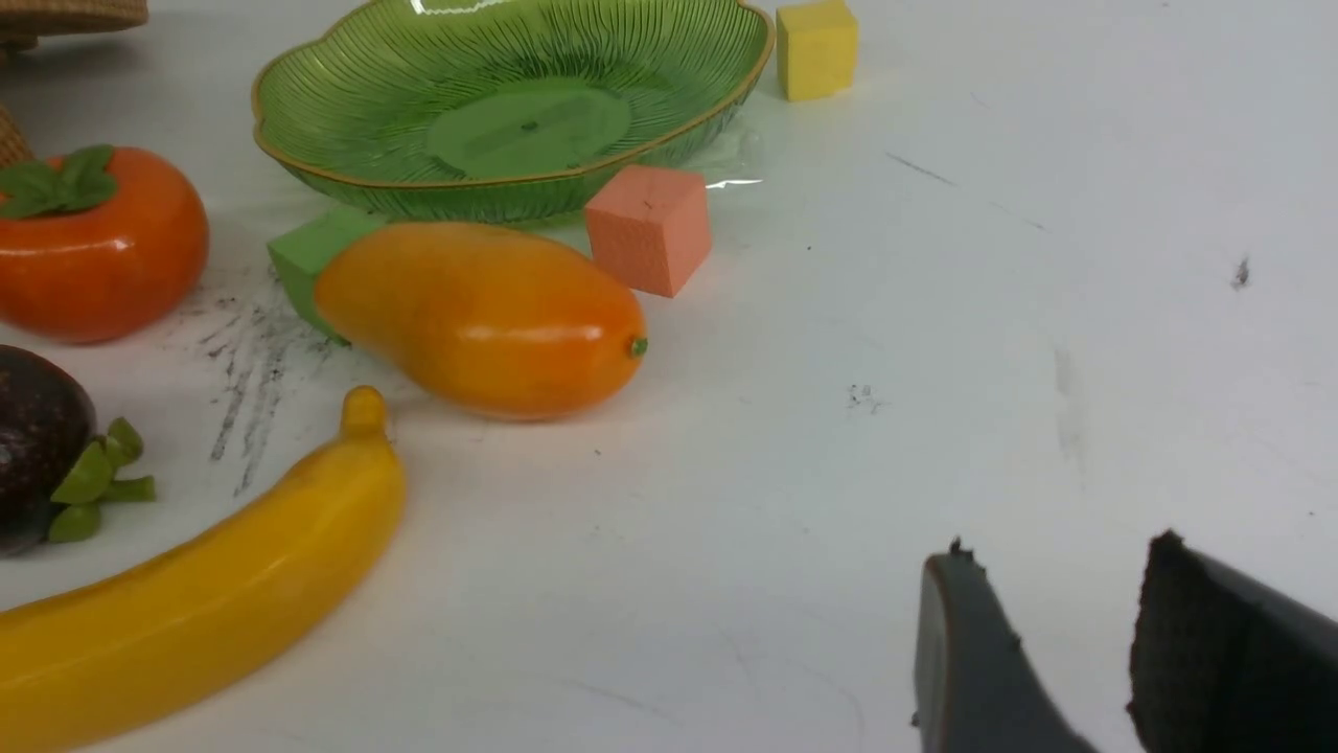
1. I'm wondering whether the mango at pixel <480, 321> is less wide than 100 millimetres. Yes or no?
Yes.
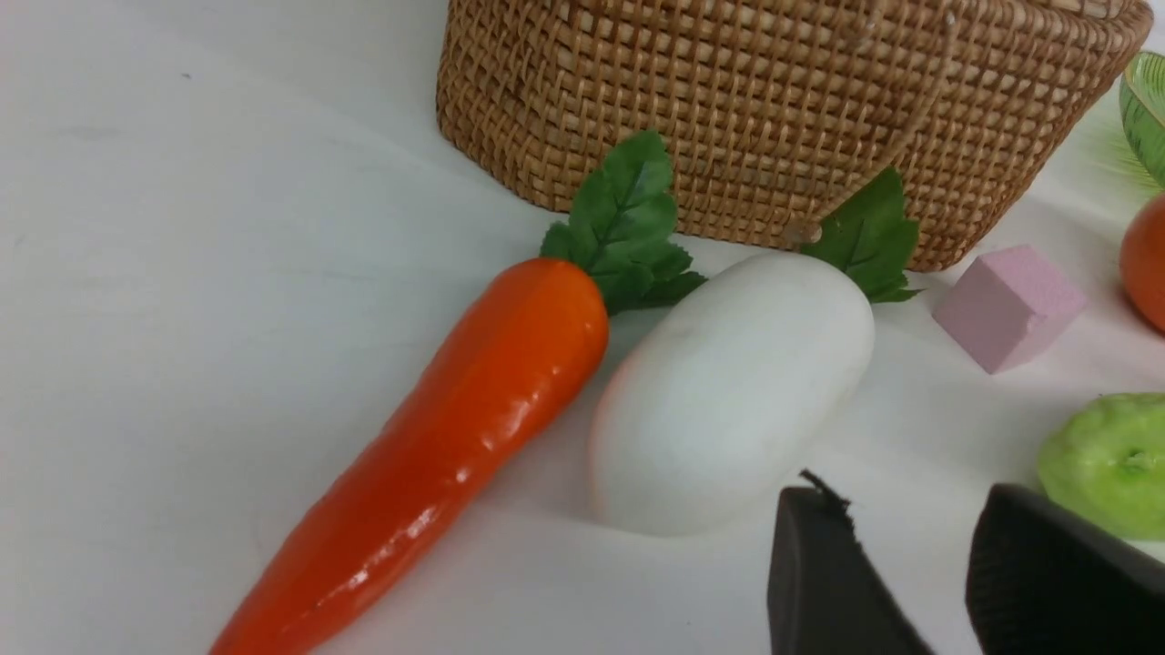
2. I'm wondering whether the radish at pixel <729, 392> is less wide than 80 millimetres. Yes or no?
Yes.
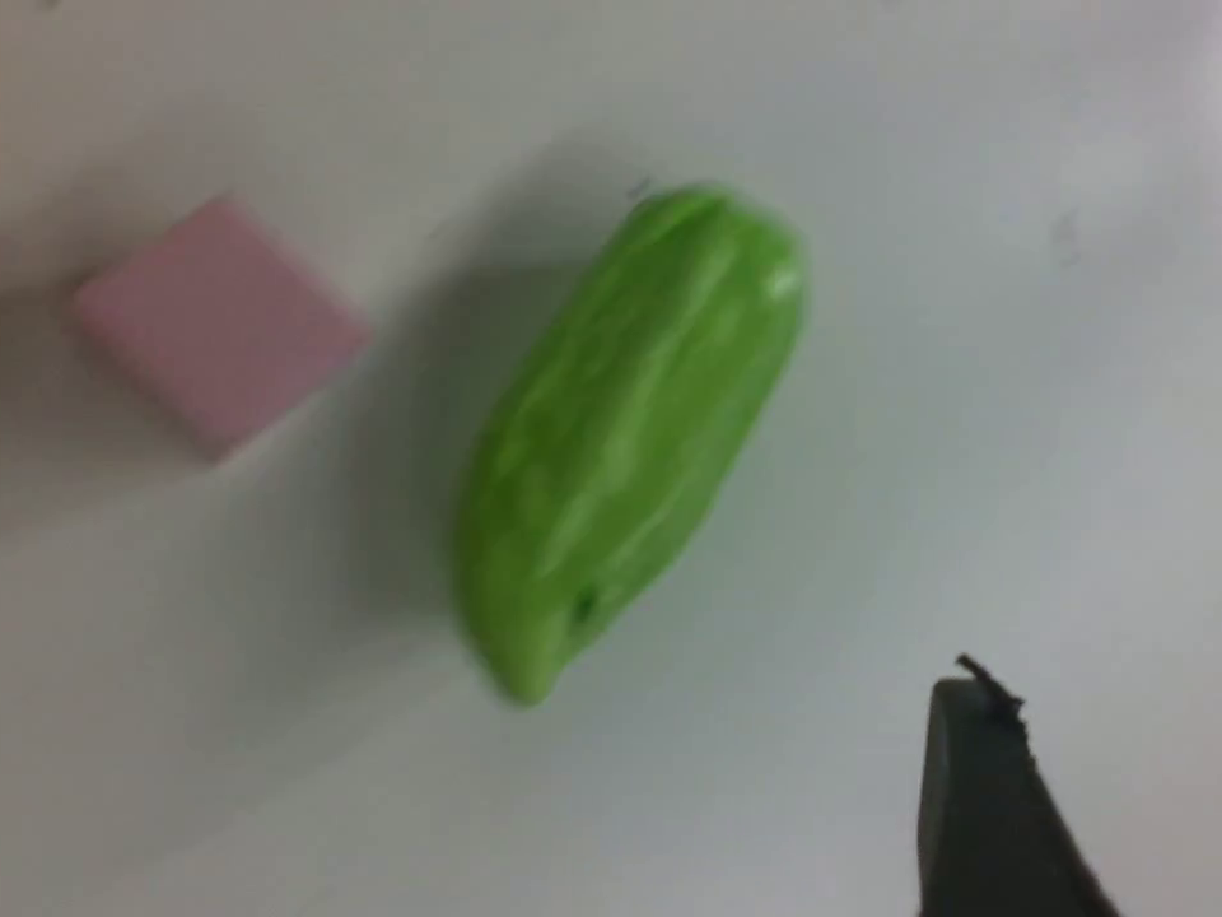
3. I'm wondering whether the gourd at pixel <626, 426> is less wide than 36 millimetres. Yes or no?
No.
